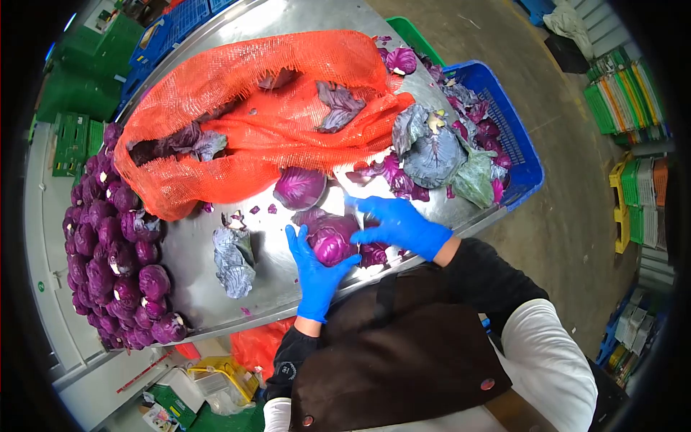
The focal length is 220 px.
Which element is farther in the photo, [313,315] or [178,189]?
[178,189]

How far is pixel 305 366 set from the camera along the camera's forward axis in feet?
0.83

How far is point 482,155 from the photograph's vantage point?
1.283ft

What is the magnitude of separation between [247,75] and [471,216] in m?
0.63

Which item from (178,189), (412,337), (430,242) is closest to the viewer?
(412,337)

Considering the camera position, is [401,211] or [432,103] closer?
[401,211]

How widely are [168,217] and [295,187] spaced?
38.3 cm

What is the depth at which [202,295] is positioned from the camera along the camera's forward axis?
59.4cm

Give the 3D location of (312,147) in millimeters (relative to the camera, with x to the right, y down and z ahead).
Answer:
(-70, -143, 442)

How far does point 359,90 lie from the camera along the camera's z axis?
1.625 feet

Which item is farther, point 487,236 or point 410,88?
point 487,236

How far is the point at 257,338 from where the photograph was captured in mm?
1234

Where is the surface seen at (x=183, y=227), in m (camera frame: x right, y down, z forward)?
(-0.544, 0.038, 0.593)

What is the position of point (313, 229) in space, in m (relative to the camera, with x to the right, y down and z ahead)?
(-0.061, 0.024, 0.418)

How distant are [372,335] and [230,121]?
0.60 m

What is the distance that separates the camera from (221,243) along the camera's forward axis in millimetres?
497

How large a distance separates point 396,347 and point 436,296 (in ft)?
0.54

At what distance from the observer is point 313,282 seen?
0.38 metres

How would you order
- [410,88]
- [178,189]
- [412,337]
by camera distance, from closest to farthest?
[412,337] < [178,189] < [410,88]

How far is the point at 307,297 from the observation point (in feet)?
1.25

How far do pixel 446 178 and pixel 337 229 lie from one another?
9.78 inches

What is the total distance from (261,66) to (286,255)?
0.46 metres

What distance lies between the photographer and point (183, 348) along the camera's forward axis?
1.98 meters
